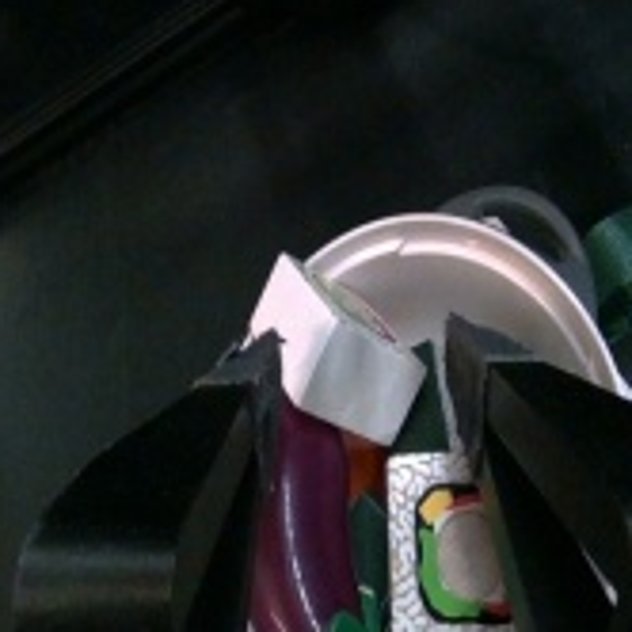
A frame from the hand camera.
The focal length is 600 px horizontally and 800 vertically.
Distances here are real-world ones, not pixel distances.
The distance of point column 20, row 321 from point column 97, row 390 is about 7.9 cm.
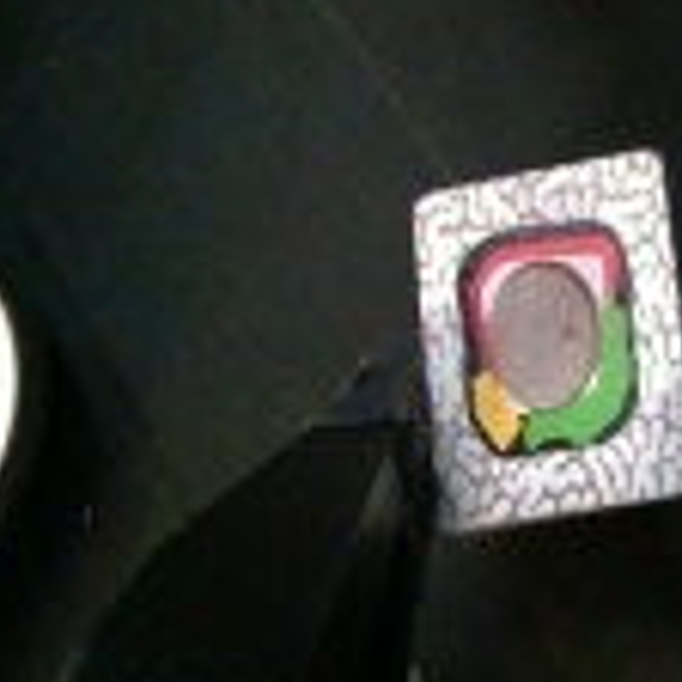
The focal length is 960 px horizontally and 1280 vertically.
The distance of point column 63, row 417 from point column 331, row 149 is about 6.0 cm.
